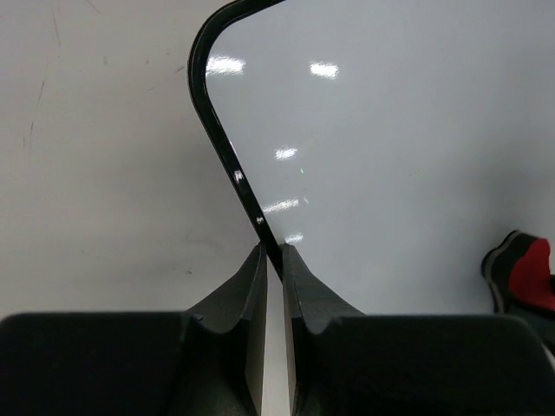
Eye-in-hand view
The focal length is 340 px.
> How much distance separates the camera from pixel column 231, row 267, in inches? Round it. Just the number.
11
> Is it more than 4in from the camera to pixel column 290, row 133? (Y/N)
Y
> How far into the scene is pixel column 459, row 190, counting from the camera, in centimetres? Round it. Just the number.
18
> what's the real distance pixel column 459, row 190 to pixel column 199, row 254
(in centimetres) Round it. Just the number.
19
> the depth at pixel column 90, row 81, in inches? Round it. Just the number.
11
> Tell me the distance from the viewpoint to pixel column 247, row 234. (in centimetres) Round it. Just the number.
28
